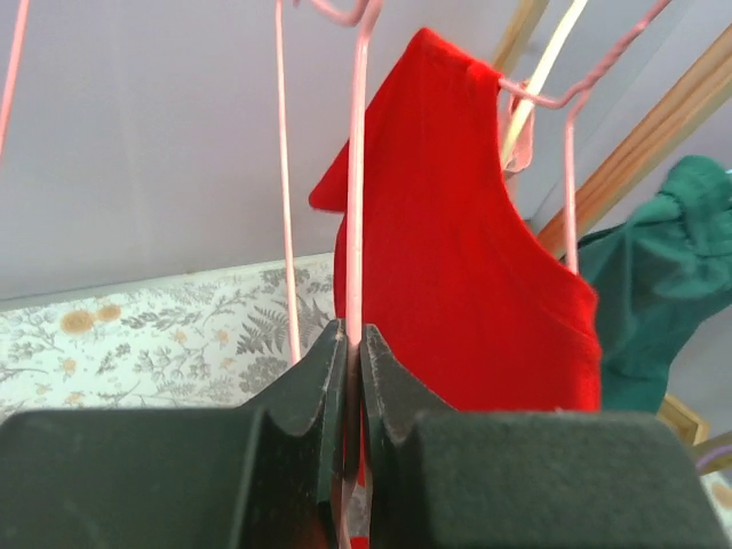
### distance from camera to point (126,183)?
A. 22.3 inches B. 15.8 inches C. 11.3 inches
A.

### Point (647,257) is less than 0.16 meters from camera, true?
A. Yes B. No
B.

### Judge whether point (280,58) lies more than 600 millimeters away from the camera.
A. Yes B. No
B.

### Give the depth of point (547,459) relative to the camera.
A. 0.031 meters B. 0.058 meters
A.

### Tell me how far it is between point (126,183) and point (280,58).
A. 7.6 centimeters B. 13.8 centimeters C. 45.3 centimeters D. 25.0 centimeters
D.

